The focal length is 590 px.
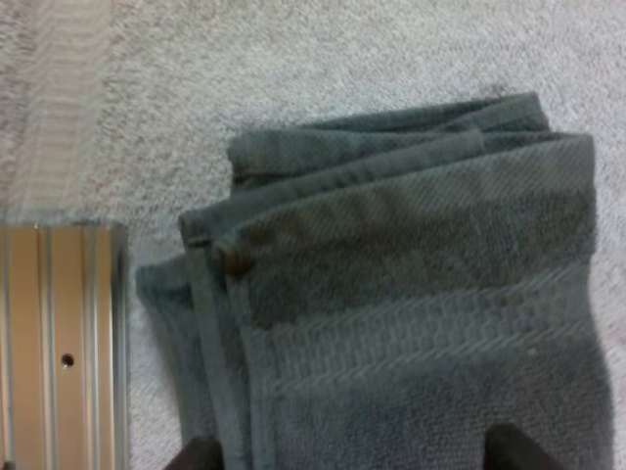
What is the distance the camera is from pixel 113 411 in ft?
0.863

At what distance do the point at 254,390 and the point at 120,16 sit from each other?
158mm

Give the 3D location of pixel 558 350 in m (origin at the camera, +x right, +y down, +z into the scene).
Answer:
(0.094, 0.042, 0.243)

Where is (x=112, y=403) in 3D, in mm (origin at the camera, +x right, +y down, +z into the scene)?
(-92, 69, 262)

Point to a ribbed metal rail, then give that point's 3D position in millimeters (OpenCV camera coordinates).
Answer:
(59,344), at (-113, 42, 255)

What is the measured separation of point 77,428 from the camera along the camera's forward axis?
0.863 feet

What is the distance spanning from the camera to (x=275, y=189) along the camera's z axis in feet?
0.778

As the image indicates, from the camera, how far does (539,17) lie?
0.762ft

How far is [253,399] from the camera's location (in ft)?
0.691

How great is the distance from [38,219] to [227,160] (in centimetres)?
8.6

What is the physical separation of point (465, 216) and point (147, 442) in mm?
176

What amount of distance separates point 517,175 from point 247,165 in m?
0.109

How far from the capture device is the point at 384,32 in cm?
23.6

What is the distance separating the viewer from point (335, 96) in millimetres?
242

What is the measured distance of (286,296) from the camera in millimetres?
223
